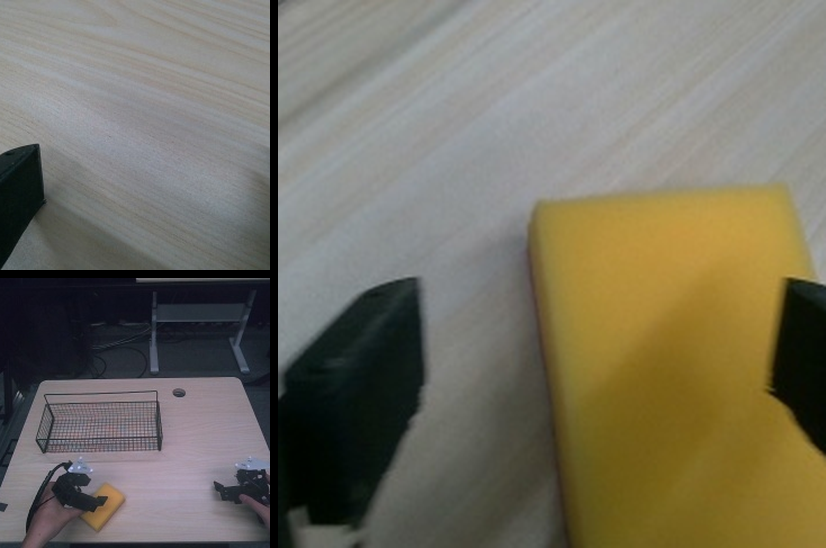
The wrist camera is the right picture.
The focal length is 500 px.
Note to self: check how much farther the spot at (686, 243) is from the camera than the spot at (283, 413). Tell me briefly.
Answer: The spot at (686, 243) is farther by 6.4 cm.
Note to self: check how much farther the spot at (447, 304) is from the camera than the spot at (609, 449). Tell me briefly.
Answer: The spot at (447, 304) is farther by 3.5 cm.
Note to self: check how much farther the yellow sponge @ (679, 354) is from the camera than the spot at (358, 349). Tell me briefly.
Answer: The yellow sponge @ (679, 354) is farther by 5.0 cm.
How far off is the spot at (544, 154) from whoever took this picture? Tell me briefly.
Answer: 16.4 cm or so.
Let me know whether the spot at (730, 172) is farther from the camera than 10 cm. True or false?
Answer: True
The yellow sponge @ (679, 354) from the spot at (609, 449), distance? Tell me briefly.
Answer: About 2.7 cm, straight-line.
